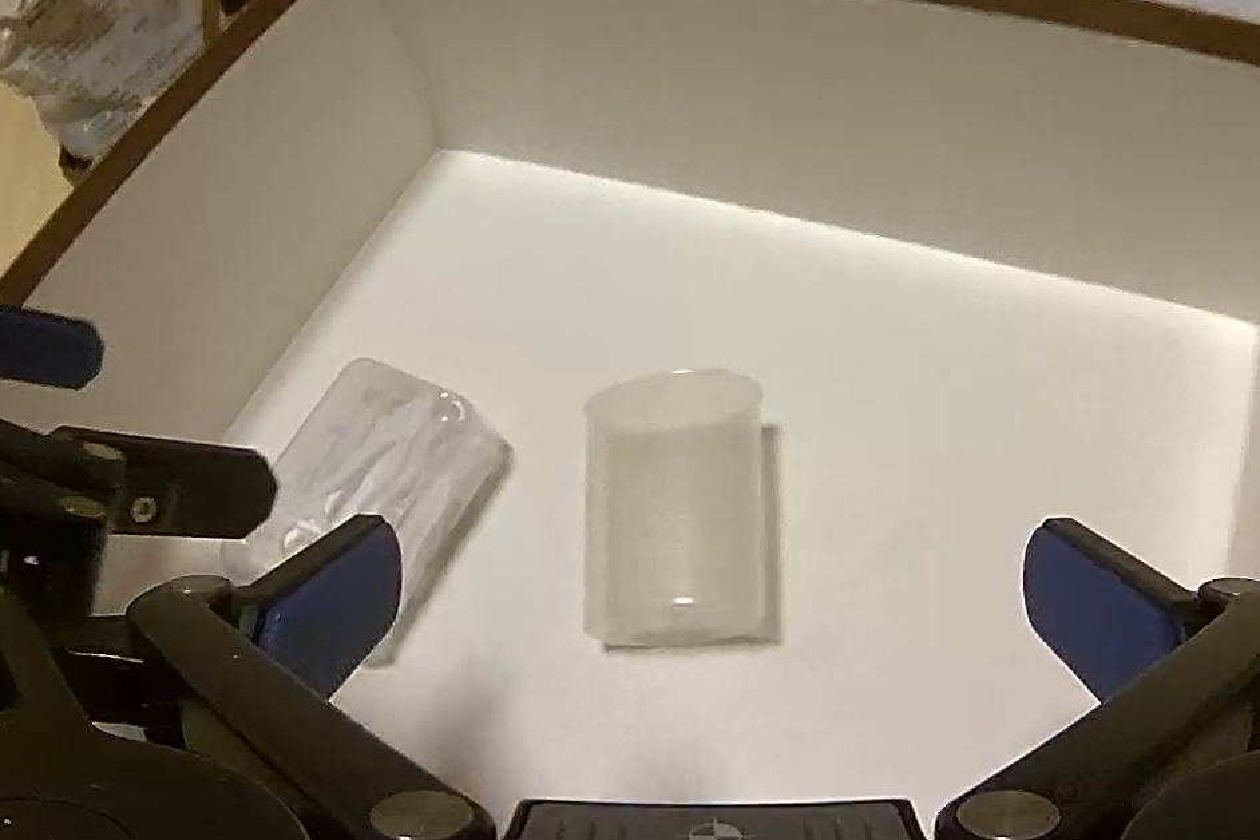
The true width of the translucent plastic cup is 2.0 in.
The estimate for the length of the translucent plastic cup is 3.1 in.
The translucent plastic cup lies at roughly 10.8 in from the camera.
